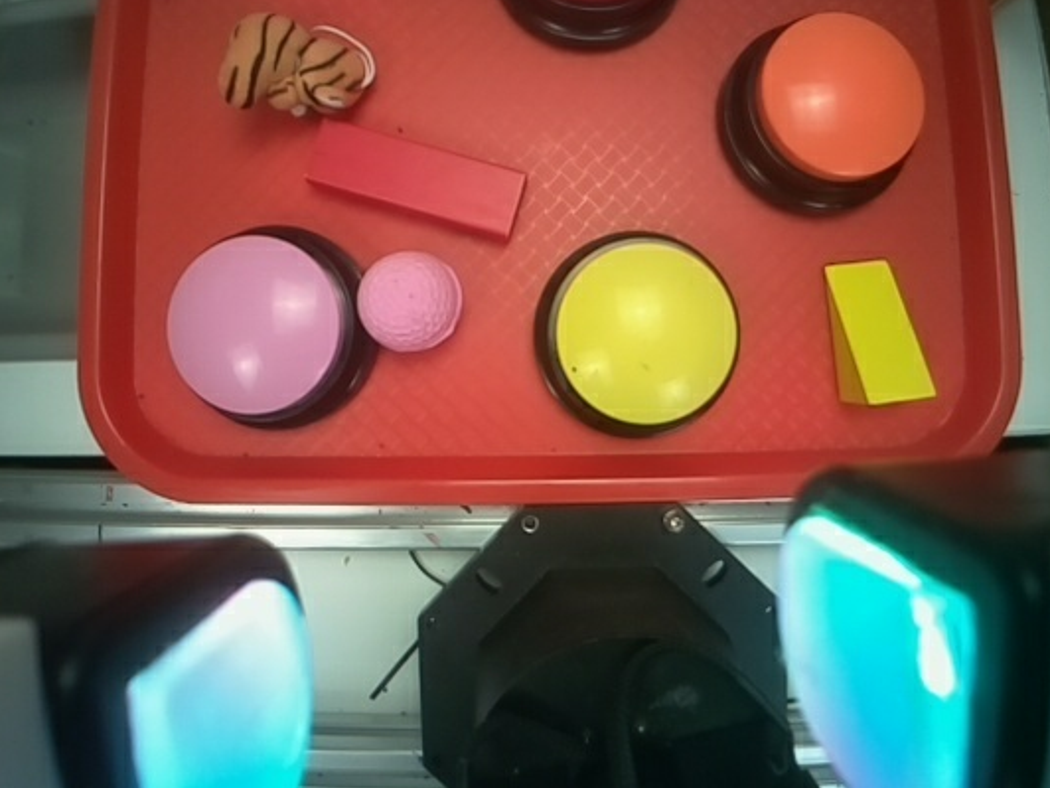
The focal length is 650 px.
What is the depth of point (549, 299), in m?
0.26
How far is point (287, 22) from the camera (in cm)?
24.9
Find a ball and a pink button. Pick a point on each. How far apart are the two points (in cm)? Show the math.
Ball: pixel (411, 301), depth ≈ 24.4 cm
Pink button: pixel (265, 326), depth ≈ 24.5 cm
Gap in the image plane ≈ 5.7 cm
Depth gap = 24.5 - 24.4 = 0.1 cm
Straight-line distance = sqrt(gap in the image plane^2 + depth gap^2) = sqrt(5.7^2 + 0.1^2) = 5.7 cm
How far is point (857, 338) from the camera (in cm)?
27.2
